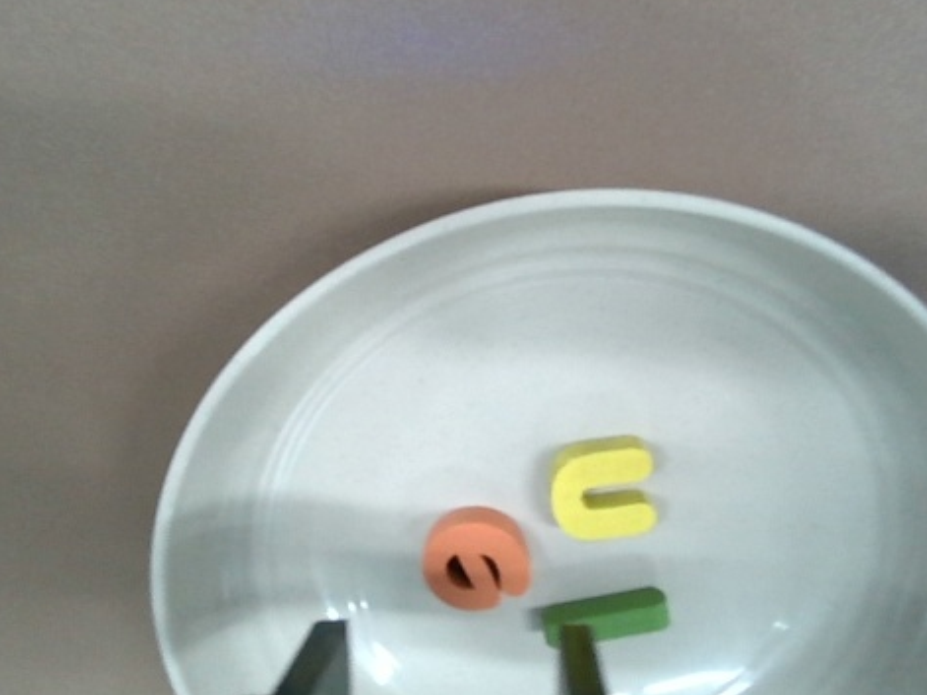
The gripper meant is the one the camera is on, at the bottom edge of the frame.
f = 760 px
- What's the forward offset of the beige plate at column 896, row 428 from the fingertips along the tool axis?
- 1.1cm
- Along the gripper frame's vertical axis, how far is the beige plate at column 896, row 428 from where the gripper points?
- 5.0cm up
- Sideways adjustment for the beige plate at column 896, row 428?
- 9.8cm to the right
